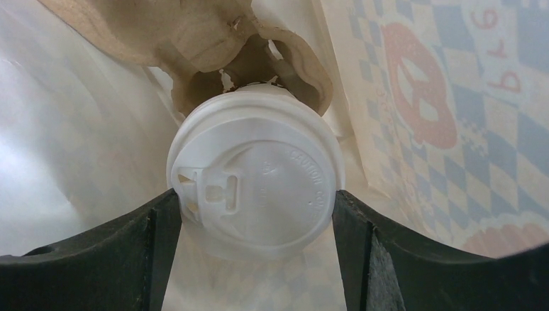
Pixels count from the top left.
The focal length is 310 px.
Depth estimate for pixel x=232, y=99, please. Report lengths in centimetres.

13.1 cm

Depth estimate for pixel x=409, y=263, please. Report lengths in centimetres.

6.7 cm

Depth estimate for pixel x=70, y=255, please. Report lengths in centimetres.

6.8 cm

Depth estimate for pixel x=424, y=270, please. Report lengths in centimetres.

6.0 cm

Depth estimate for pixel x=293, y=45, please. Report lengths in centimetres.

18.3 cm

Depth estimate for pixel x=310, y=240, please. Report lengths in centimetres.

15.2 cm

